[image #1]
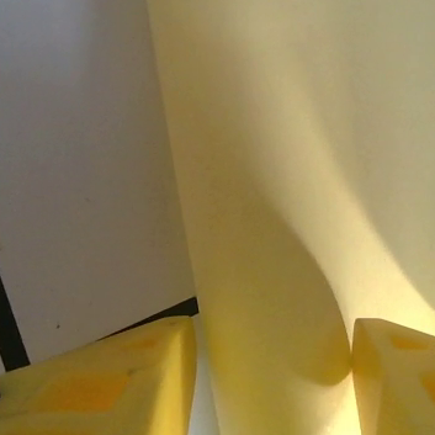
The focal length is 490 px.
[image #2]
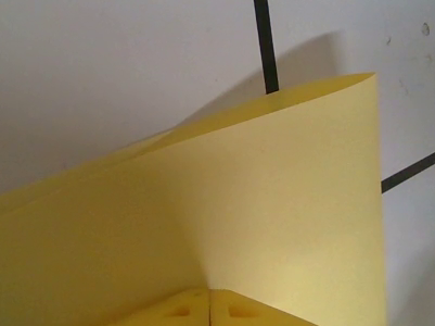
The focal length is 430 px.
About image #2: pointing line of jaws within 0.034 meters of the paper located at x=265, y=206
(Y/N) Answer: Y.
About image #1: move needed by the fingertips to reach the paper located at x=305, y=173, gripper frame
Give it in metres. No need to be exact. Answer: The hand-frame displacement from the fingertips to the paper located at x=305, y=173 is 0.01 meters right, 0.02 meters up and 0.03 meters forward.
